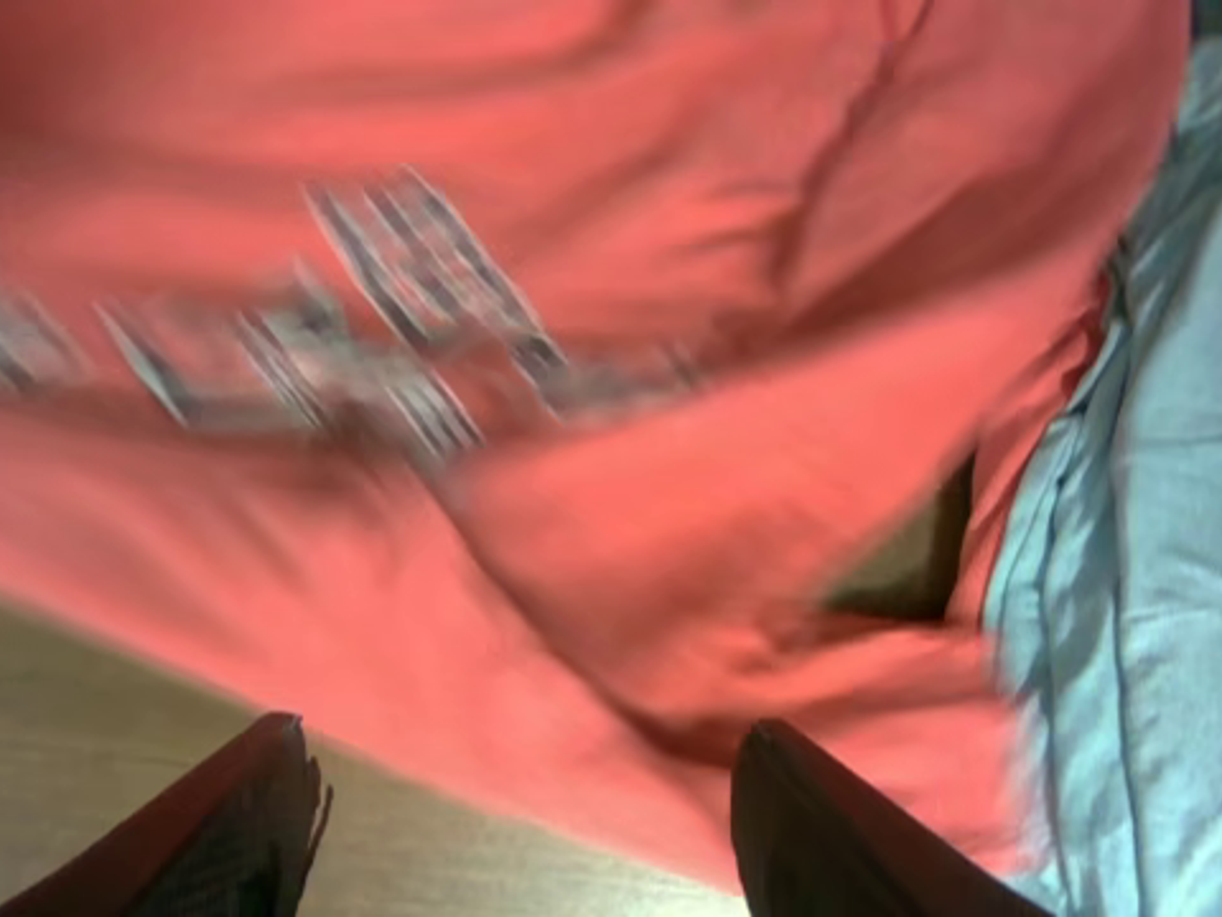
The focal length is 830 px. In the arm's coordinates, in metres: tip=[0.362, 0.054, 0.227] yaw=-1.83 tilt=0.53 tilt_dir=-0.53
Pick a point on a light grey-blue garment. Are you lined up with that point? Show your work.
Light grey-blue garment: at (1164, 602)
Going straight down, the gripper lands at: (428, 597)
Gap right in the picture ≈ 0.285 m
Gap up in the picture ≈ -0.001 m
Picture right, in the arm's axes = (cos(yaw), sin(yaw)) = (cos(-1.83), sin(-1.83)) = (-0.256, -0.967)
Picture up, in the arm's axes = (-sin(yaw), cos(yaw)) = (0.967, -0.256)
Move = gap right × picture right + gap up × picture up = 0.285 × (-0.256, -0.967) + (-0.001) × (0.967, -0.256) = (-0.074, -0.275) m
Goal = tip + move = (0.362, 0.054) + (-0.074, -0.275) = (0.288, -0.221) m
Distance to move = √((-0.074)² + (-0.275)²) = 0.285 m
Lined up (within 0.02 m)? 0.285 ≥ 0.02, so no
